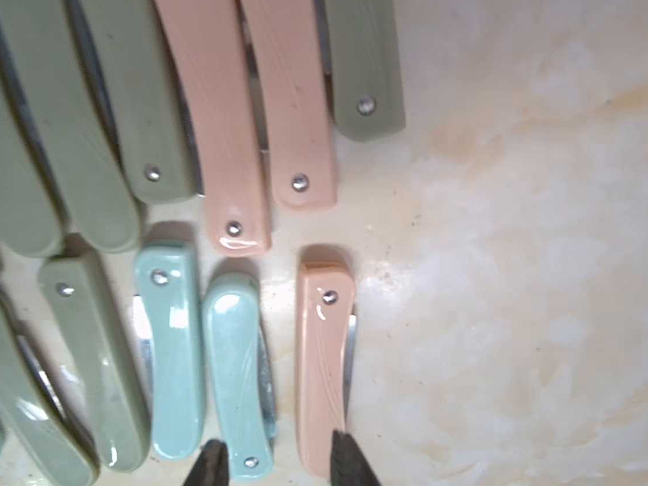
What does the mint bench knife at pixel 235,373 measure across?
2.5 cm
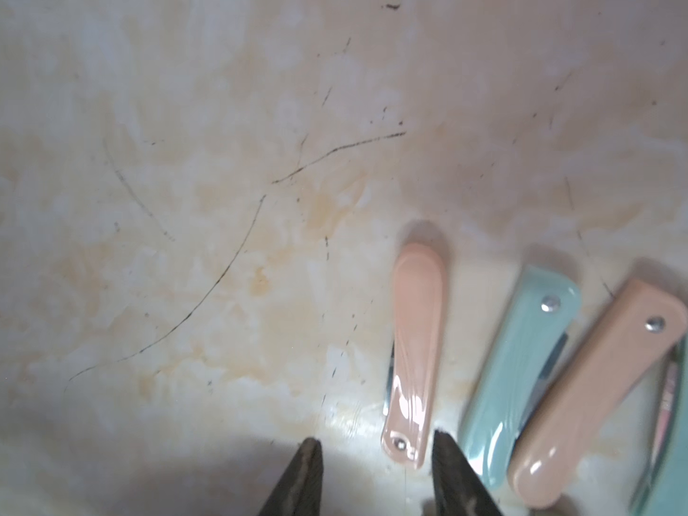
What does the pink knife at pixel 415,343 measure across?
2.1 cm
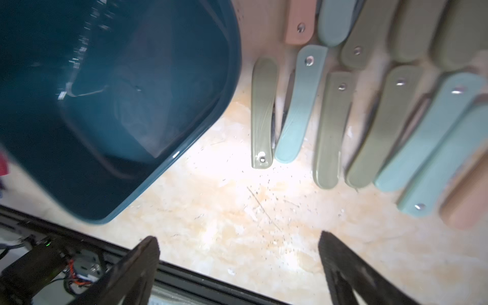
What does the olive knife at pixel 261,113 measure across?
2.1 cm
